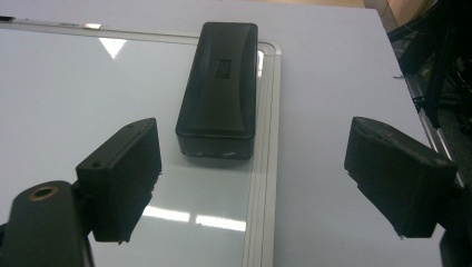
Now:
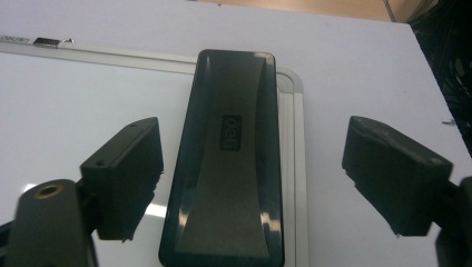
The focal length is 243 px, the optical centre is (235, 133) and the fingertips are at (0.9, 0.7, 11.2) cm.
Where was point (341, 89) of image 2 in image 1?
[314, 56]
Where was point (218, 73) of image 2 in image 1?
[216, 36]
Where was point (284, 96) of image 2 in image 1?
[267, 58]
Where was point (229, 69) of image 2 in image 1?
[224, 33]
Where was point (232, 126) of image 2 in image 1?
[224, 65]
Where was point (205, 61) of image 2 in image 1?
[206, 29]
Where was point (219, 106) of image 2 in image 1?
[216, 55]
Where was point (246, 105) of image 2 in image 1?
[235, 54]
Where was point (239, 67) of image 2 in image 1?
[231, 32]
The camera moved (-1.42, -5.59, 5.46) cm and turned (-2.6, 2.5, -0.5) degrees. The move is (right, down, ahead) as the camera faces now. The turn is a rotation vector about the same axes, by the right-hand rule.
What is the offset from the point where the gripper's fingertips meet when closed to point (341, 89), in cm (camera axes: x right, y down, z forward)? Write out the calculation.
Match in image 1: (314, 56)
Lens distortion: small
Corrected for the turn = (314, 56) rotated by (2.6, -2.5, 0.5) degrees = (304, 45)
Disparity in y = 45 - 89 = -44 px
Pixels from centre = 45 - 133 = -88 px
Depth = (focal length · move down - pixels from centre · move ahead) / disparity = (243 · (-5.59) - (-88) · 5.46) / (-44) = (-1358.37 - (-480.48)) / (-44) = -877.89 / (-44) = 20.0 cm
Right of the camera = (x - centre x) · depth / focal length = (341 - 235) · 20.0 / 243 = 8.7 cm
Down from the camera = (y - centre y) · depth / focal length = (89 - 133) · 20.0 / 243 = -3.6 cm
From the fingertips = (right, down, depth) - fingertips = (8.7, -3.6, 20.0) - (0.9, 0.7, 11.2) = (7.8, -4.3, 8.8) cm
Would closing now pinch that exact spot? no
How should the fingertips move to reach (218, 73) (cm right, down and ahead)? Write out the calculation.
Match in image 1: (216, 36)
Lens distortion: small
Corrected for the turn = (216, 36) rotated by (2.6, -2.5, 0.5) degrees = (206, 22)
Disparity in y = 22 - 73 = -51 px
Pixels from centre = 22 - 133 = -111 px
Depth = (focal length · move down - pixels from centre · move ahead) / disparity = (243 · (-5.59) - (-111) · 5.46) / (-51) = (-1358.37 - (-606.06)) / (-51) = -752.31 / (-51) = 14.8 cm
Right of the camera = (x - centre x) · depth / focal length = (218 - 235) · 14.8 / 243 = -1.0 cm
Down from the camera = (y - centre y) · depth / focal length = (73 - 133) · 14.8 / 243 = -3.7 cm
From the fingertips = (right, down, depth) - fingertips = (-1.0, -3.7, 14.8) - (0.9, 0.7, 11.2) = (-1.9, -4.4, 3.6) cm
Would closing now pinch that exact spot? no
